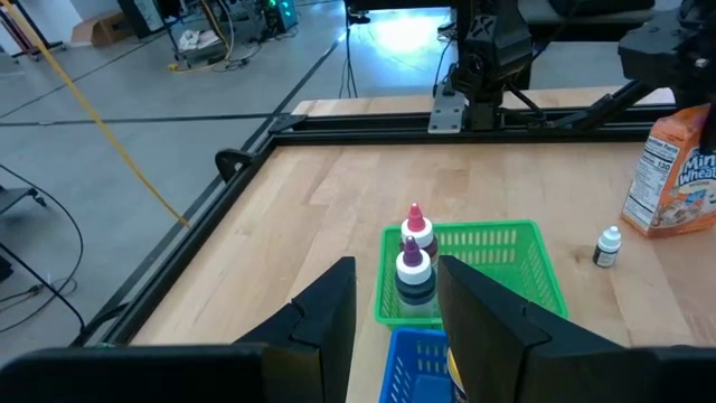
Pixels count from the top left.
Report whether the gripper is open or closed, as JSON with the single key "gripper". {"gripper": "open"}
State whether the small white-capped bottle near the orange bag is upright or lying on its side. upright
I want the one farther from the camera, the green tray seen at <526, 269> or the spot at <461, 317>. The green tray seen at <526, 269>
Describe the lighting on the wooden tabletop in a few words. bright and fairly even
